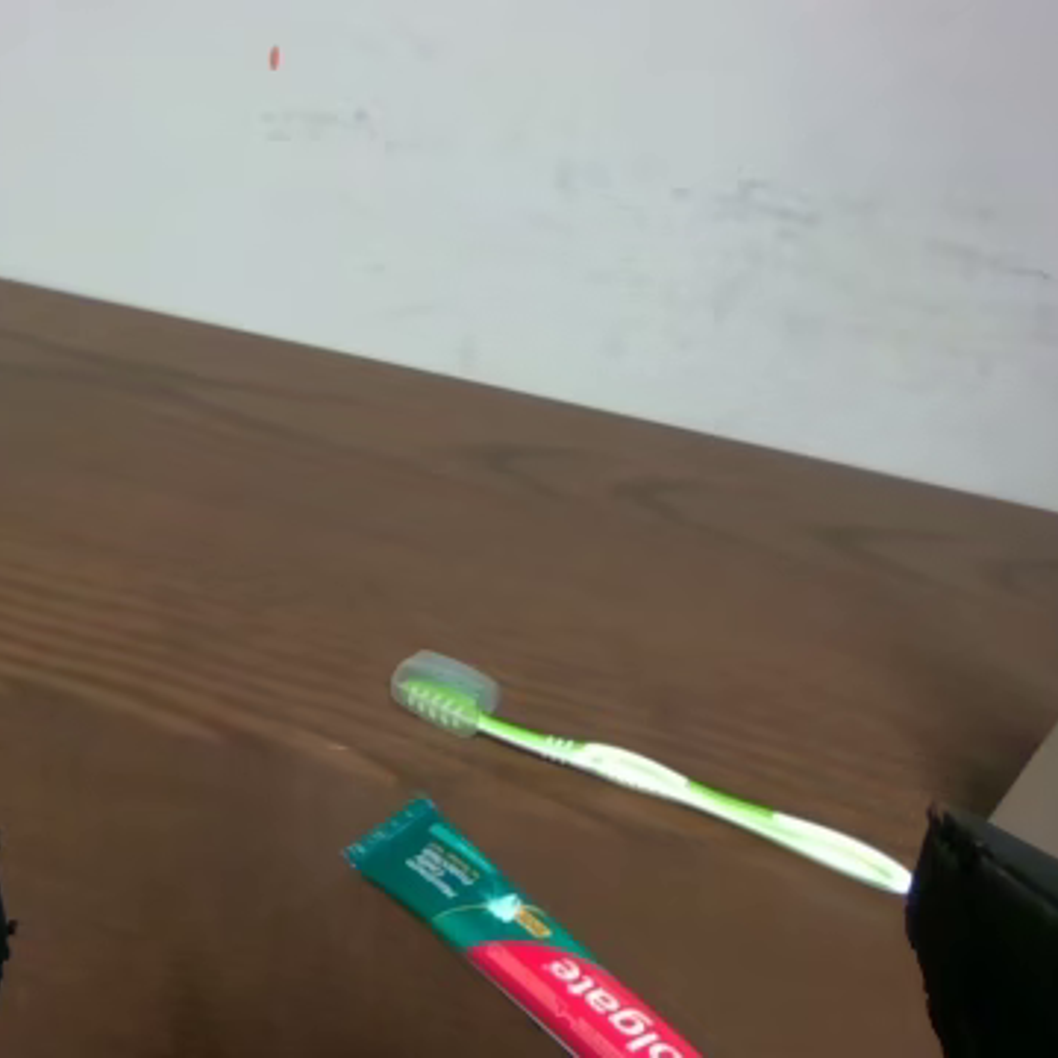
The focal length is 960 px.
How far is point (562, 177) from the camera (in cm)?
55.5
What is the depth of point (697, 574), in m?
0.47
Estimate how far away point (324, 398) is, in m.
0.57
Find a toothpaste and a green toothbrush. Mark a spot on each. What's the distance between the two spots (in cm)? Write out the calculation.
Toothpaste: at (415, 856), depth ≈ 29.0 cm
Green toothbrush: at (442, 689), depth ≈ 35.4 cm
Difference across the image ≈ 4.1 cm
Depth difference = 35.4 - 29.0 = 6.4 cm
Distance = √(difference across the image² + depth difference²) = √(4.1² + 6.4²) = 7.6 cm
